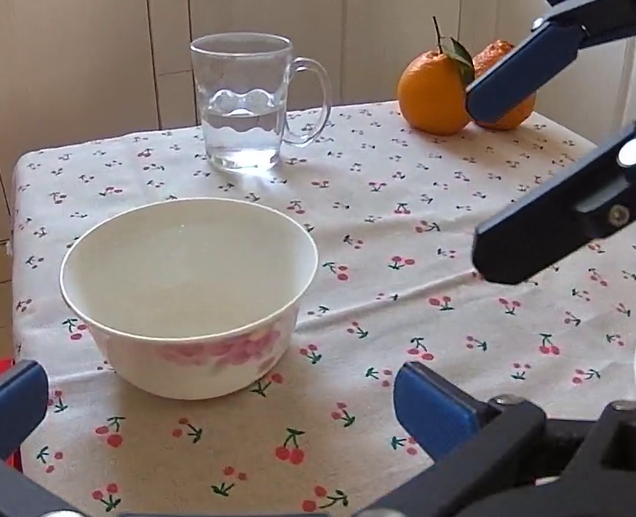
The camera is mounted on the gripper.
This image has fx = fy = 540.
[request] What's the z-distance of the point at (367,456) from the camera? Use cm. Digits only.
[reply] 21.5
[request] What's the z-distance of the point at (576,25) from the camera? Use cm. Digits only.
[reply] 18.1
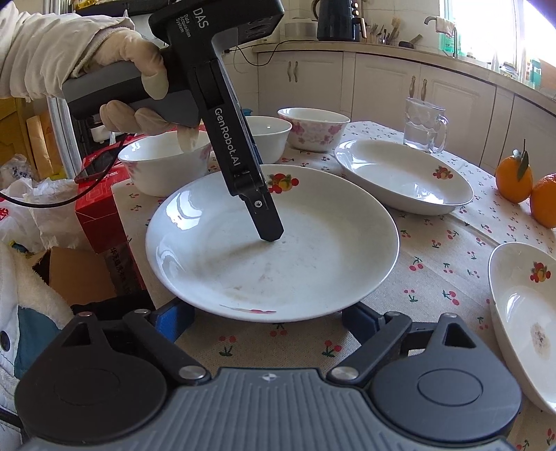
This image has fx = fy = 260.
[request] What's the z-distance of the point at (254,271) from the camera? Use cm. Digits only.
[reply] 16.2
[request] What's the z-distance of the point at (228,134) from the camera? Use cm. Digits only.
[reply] 13.3
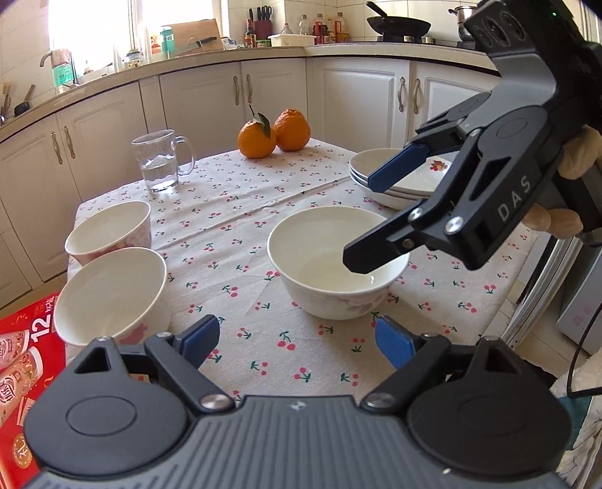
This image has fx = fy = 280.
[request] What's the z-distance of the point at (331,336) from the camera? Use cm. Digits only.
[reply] 21.0
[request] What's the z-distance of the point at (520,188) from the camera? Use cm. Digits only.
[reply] 7.7
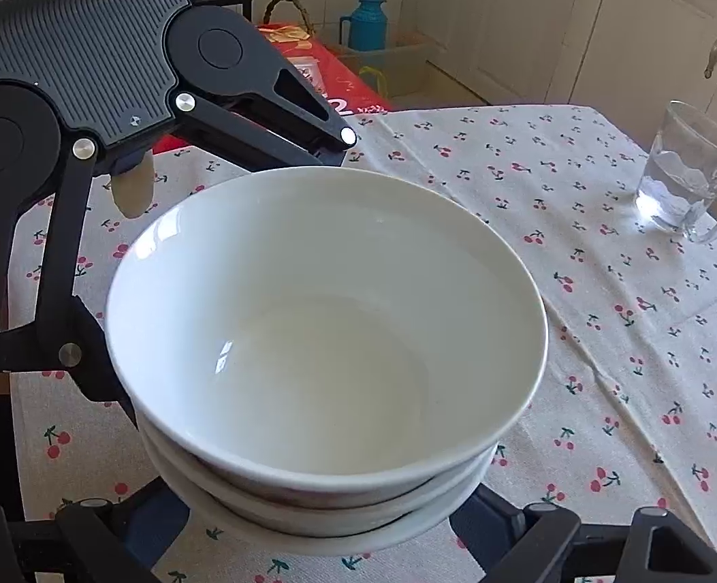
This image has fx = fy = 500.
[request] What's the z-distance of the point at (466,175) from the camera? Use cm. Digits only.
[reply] 38.2
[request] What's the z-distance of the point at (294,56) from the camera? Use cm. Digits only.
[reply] 57.4
